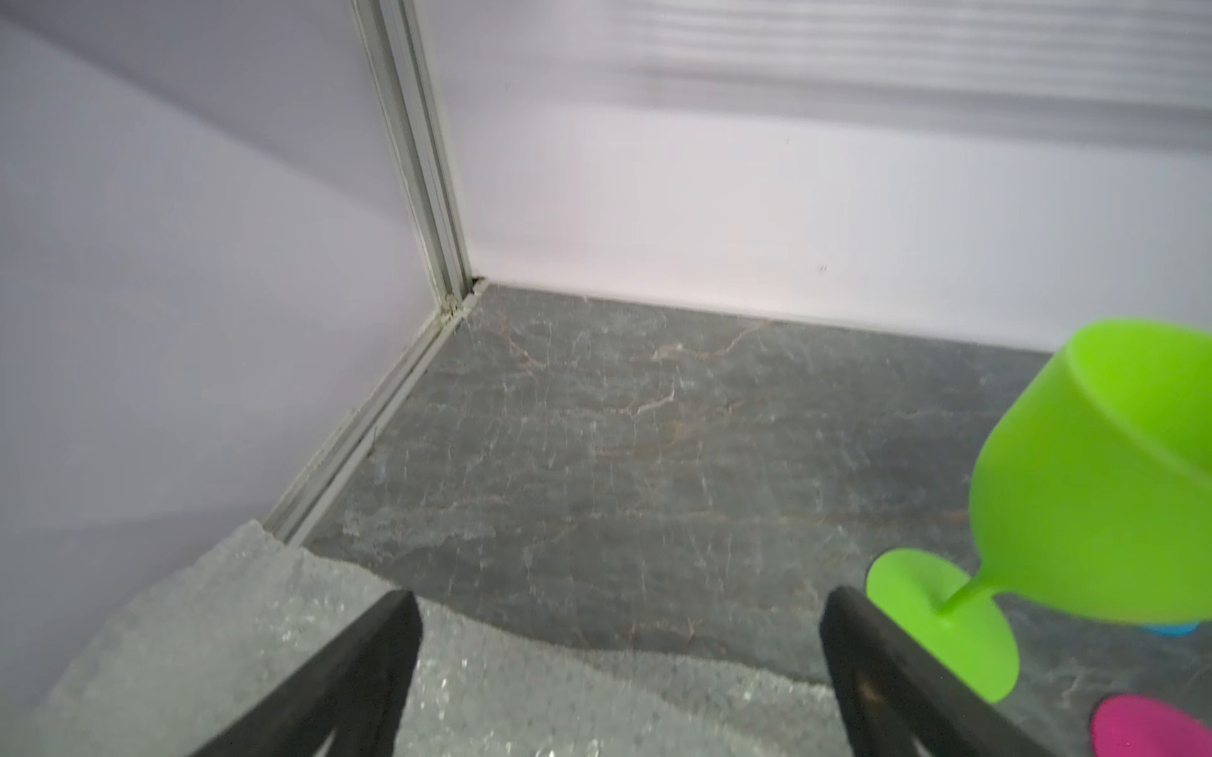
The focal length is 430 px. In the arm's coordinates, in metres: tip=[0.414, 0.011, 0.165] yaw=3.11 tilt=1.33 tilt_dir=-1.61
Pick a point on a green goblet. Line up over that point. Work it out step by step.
Green goblet: at (1089, 486)
Going straight down, the gripper lands at: (601, 747)
Offset right in the image ≈ 0.148 m
Offset up in the image ≈ 0.039 m
Image right, in the arm's axes = (cos(yaw), sin(yaw)) = (cos(3.11), sin(3.11)) = (-1.000, 0.032)
Image up, in the arm's axes = (-sin(yaw), cos(yaw)) = (-0.032, -1.000)
Move = offset right × image right + offset up × image up = 0.148 × (-1.000, 0.032) + 0.039 × (-0.032, -1.000) = (-0.149, -0.034) m
New position = tip + move = (0.414, 0.011) + (-0.149, -0.034) = (0.265, -0.023) m
Distance to move = √((-0.149)² + (-0.034)²) = 0.153 m
Lined up before the move (within 0.02 m)? 0.153 ≥ 0.02, so no
